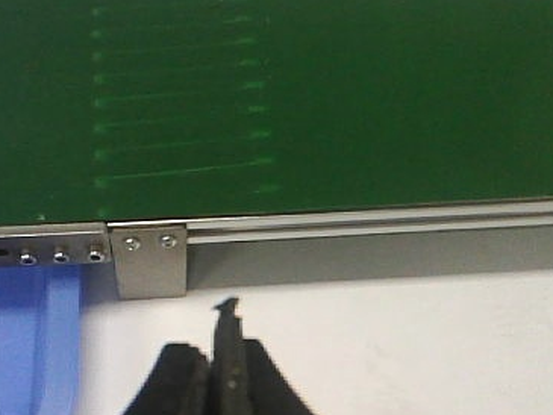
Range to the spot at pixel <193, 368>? 10.7 cm.
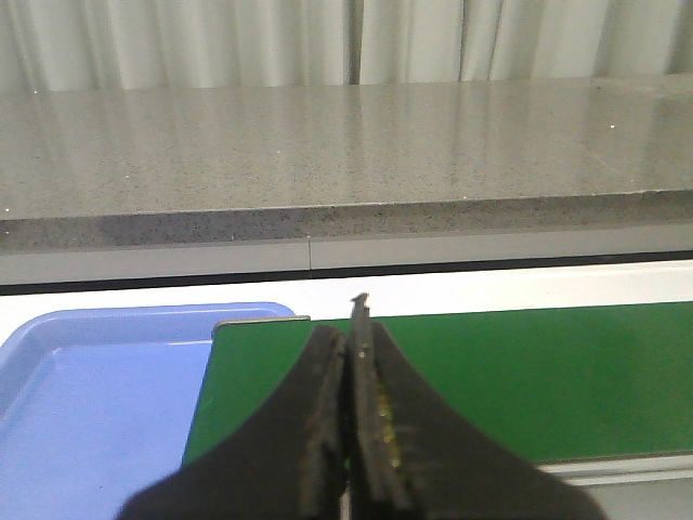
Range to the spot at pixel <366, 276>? 62.7 cm.
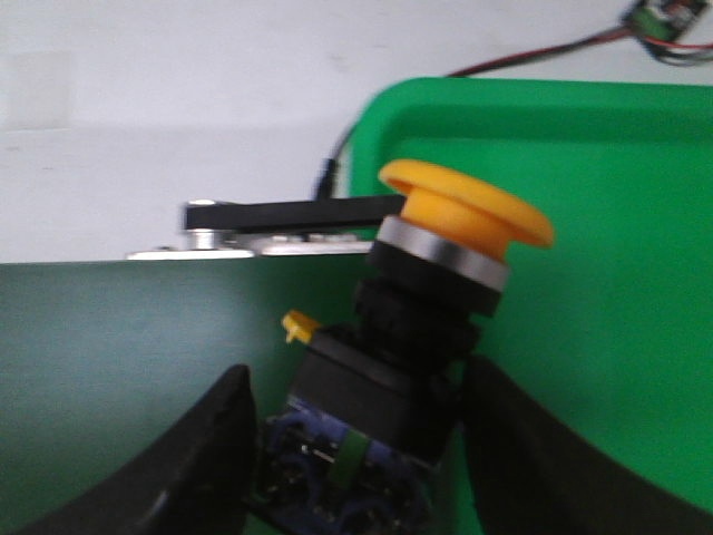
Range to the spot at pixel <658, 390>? 29.4 cm.
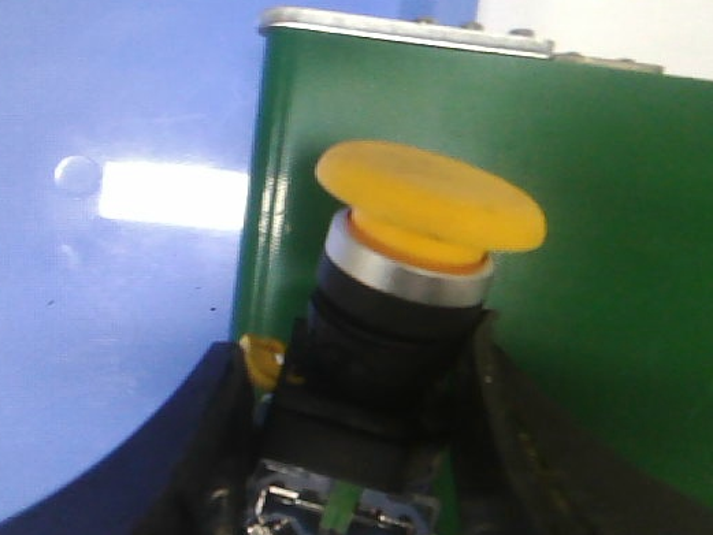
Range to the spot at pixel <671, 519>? 7.0 cm.
